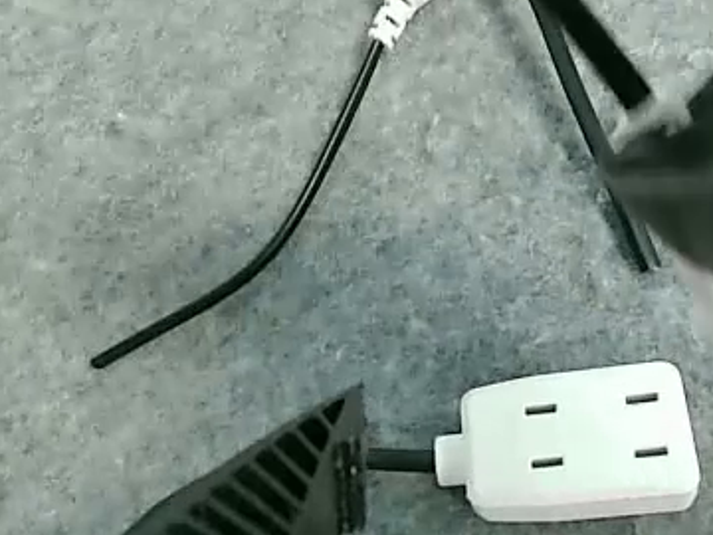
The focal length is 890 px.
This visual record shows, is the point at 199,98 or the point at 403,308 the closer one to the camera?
the point at 403,308

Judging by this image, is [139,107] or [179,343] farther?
[139,107]

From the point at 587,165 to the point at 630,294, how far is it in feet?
0.126

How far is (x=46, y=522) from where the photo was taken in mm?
243

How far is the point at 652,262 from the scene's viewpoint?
0.217 meters

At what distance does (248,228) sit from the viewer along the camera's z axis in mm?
261

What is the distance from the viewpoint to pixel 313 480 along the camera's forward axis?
0.351ft

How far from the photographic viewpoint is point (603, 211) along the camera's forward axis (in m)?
0.227

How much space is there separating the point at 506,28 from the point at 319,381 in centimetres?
11.6

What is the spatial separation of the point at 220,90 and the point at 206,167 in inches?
1.08

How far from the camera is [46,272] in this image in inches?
10.87

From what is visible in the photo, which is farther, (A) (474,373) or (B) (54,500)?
(B) (54,500)

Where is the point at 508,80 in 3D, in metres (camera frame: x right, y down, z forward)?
(0.043, -0.053, 0.253)

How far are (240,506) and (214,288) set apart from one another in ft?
0.517

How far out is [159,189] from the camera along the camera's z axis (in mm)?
275

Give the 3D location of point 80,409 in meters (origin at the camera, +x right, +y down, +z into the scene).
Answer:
(-0.077, 0.039, 0.254)

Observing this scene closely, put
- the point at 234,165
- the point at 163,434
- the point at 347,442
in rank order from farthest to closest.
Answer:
the point at 234,165 > the point at 163,434 > the point at 347,442

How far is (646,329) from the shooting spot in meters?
0.212

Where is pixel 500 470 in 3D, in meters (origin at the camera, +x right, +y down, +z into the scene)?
(0.031, 0.044, 0.192)

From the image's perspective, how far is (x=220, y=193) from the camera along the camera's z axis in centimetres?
26.8

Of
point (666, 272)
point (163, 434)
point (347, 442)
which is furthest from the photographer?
point (163, 434)

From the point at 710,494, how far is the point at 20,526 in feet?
0.578

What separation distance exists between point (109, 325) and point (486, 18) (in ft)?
0.464
